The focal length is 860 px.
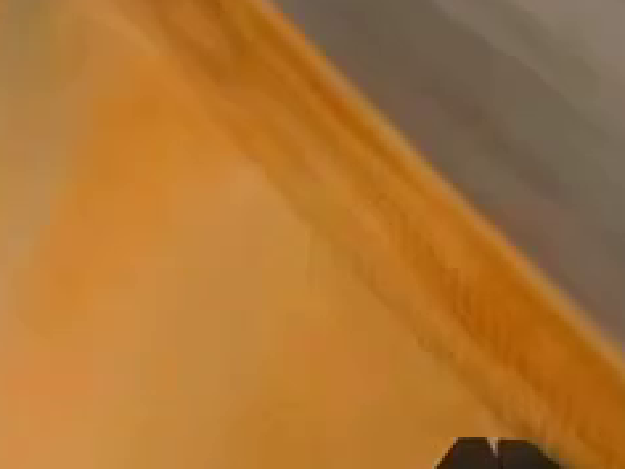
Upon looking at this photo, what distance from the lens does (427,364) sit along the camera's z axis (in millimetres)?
141

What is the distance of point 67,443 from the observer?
166 mm

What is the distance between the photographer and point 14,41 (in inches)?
8.72

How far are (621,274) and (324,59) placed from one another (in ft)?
0.25

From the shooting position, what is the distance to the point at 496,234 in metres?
0.15

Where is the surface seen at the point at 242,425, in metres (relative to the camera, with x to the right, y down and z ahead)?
(-0.012, 0.034, 0.151)

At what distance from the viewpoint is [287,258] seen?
6.36 inches

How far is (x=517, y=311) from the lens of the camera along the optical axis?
13.9 cm

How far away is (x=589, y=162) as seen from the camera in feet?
0.48

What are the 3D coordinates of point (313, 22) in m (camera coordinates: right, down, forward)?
(0.001, -0.045, 0.189)

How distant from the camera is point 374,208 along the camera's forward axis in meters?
0.16

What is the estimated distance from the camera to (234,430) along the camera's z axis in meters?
0.15

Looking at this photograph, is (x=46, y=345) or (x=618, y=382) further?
(x=46, y=345)

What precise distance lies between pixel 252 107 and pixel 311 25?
2.4 cm

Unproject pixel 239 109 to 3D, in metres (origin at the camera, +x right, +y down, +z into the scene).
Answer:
(-0.014, -0.025, 0.182)

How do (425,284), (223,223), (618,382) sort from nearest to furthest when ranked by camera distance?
(618,382) → (425,284) → (223,223)

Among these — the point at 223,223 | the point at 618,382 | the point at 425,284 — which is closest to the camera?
the point at 618,382

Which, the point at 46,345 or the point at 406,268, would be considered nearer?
the point at 406,268

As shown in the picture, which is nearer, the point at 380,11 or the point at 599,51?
the point at 599,51

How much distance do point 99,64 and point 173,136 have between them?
0.03m

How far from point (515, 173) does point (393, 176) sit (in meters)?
0.02

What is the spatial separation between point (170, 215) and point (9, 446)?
0.06m

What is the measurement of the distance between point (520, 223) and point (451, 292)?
0.058 feet
